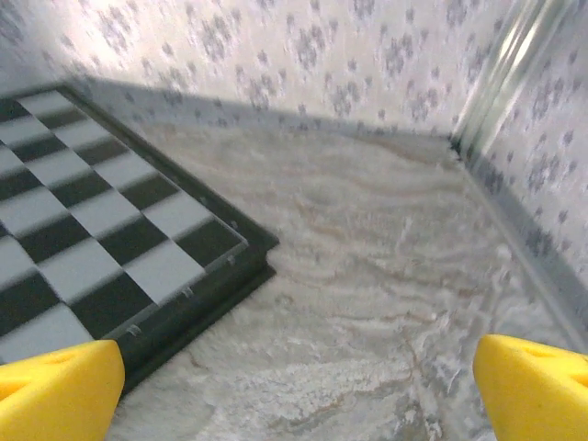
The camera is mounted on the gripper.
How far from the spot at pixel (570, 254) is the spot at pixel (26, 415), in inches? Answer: 18.3 in
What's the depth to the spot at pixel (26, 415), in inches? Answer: 2.5 in
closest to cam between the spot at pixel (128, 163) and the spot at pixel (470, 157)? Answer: the spot at pixel (128, 163)
